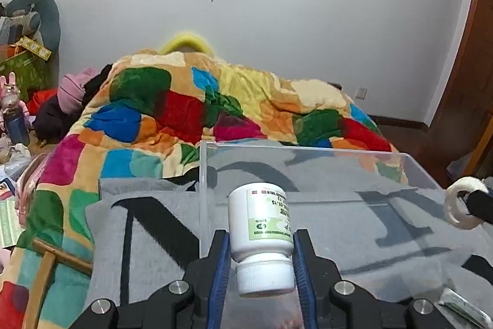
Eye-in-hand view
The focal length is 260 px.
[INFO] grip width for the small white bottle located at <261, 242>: 0.026 m
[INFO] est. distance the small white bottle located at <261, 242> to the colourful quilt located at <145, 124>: 0.554 m
